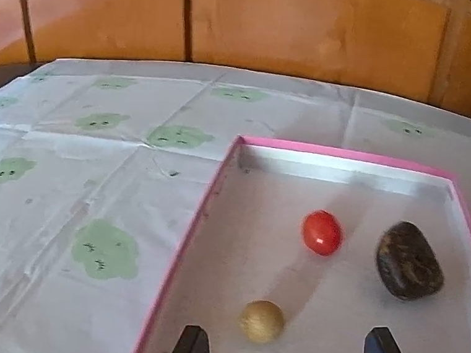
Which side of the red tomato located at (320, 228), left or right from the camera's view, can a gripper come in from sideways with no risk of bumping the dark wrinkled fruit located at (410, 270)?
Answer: left
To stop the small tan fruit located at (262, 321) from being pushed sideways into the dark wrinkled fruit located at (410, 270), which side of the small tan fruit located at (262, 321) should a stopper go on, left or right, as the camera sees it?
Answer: right
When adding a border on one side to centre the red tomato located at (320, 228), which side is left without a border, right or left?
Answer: left
